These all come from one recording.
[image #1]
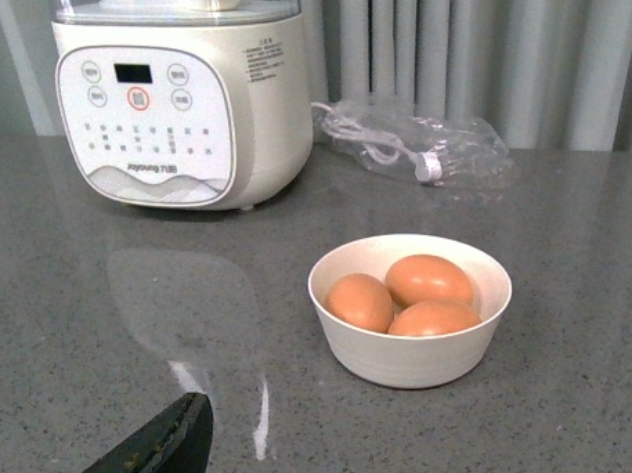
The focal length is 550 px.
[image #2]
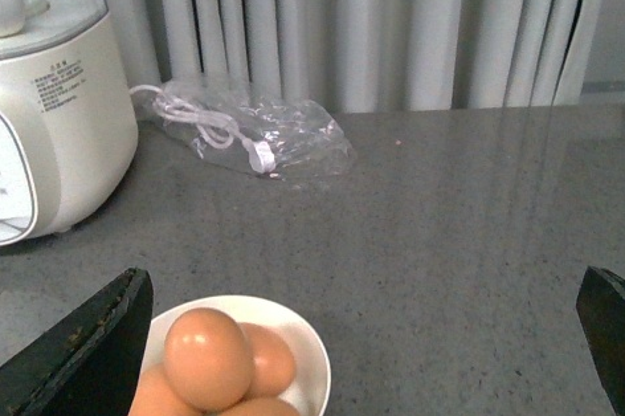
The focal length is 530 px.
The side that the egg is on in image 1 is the right.
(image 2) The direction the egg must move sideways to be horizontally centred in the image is right.
